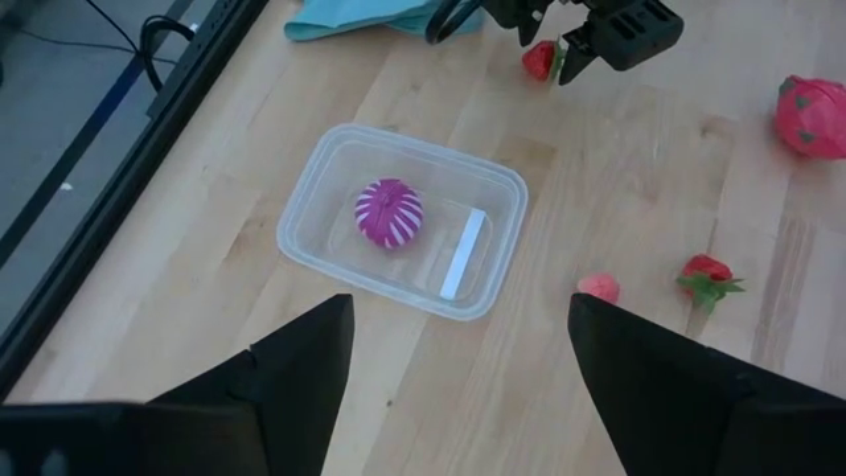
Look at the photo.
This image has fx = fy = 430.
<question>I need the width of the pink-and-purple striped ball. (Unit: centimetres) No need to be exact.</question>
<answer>The breadth of the pink-and-purple striped ball is about 5 centimeters.</answer>
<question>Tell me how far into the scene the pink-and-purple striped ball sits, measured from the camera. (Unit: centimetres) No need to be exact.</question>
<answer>The z-distance from the camera to the pink-and-purple striped ball is 33 centimeters.</answer>
